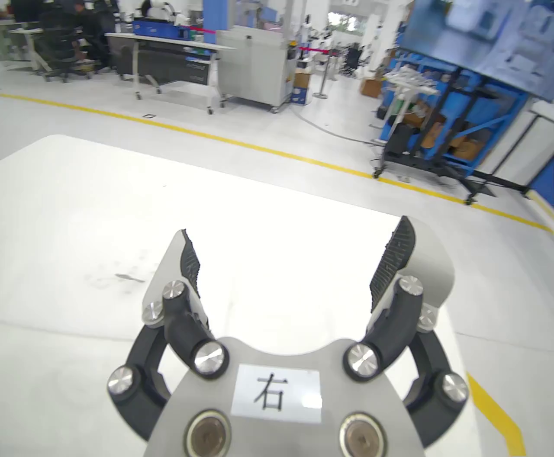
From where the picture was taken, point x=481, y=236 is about 1.5 m away.
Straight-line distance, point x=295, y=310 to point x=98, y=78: 5.1 m.
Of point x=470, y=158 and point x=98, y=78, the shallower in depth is point x=470, y=158.
